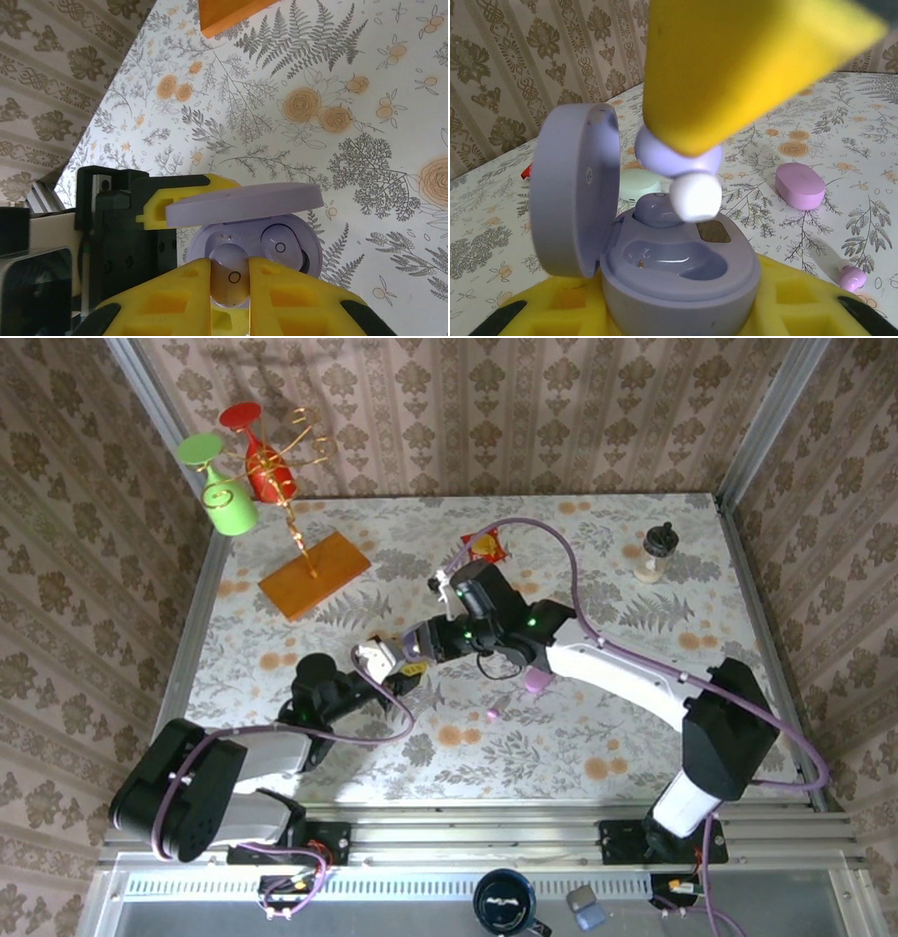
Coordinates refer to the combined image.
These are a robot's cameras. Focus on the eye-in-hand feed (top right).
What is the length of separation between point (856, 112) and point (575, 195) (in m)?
0.507

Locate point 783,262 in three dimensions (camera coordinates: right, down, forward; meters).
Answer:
(0.094, 0.082, 0.238)

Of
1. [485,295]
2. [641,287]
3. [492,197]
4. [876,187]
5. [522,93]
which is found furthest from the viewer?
[522,93]

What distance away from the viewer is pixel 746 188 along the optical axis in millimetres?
325

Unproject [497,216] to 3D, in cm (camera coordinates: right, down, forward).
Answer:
(-23.0, 6.2, 34.8)

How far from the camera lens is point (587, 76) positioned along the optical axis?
2.019 feet

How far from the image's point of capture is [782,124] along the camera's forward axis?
0.438 metres

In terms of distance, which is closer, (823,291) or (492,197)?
(823,291)

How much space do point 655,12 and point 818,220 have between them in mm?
280

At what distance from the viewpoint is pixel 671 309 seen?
0.050 meters

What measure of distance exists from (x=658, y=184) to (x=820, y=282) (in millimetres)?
264

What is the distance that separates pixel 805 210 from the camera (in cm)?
28.2

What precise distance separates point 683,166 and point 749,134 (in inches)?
15.30

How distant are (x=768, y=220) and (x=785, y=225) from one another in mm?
17

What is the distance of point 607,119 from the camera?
0.077 m

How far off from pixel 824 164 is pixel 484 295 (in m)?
0.396

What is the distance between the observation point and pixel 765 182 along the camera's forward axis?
328mm

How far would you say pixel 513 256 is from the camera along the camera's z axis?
28.8 cm

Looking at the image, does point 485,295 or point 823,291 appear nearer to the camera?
point 823,291

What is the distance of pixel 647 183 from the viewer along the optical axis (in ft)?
1.049

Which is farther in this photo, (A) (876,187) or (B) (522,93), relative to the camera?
(B) (522,93)

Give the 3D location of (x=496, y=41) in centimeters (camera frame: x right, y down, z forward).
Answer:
(-30.8, -21.7, 46.1)

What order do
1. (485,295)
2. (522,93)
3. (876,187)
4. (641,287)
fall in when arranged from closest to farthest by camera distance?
1. (641,287)
2. (485,295)
3. (876,187)
4. (522,93)
